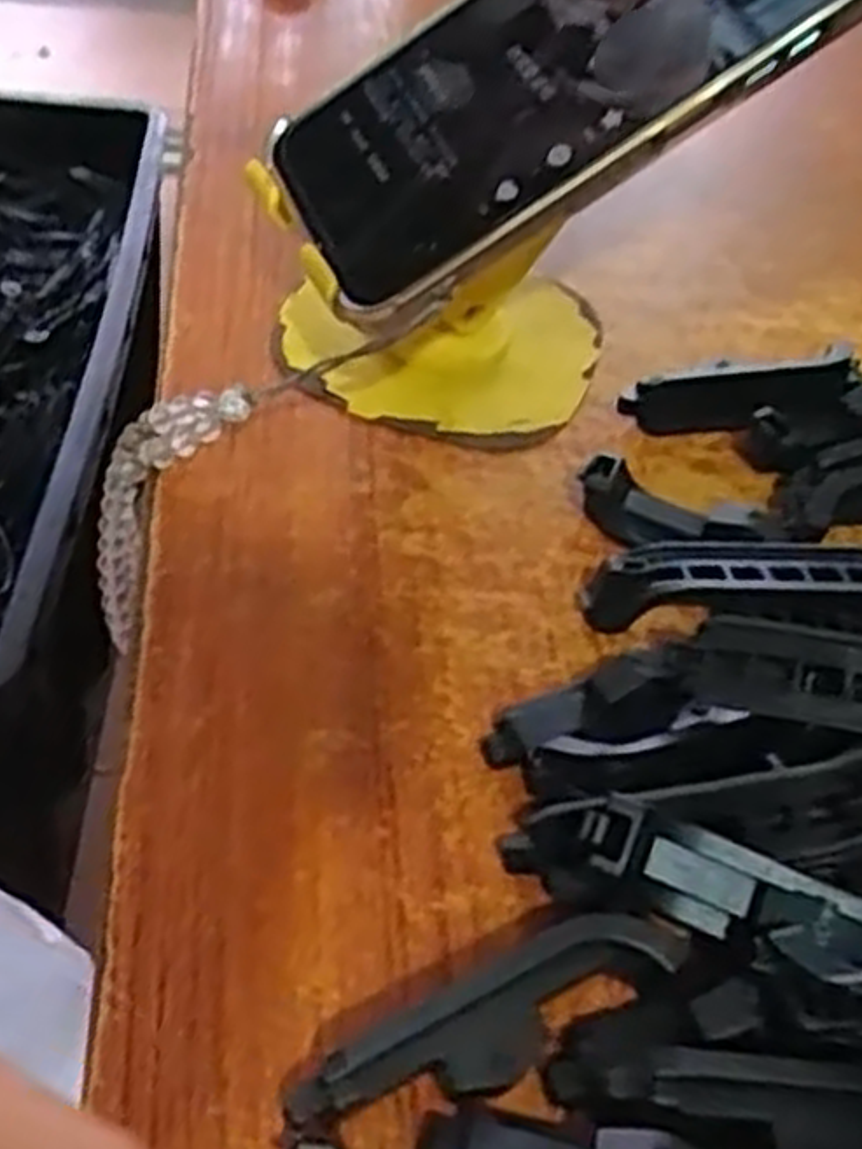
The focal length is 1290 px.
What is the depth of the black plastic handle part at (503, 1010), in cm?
22.3
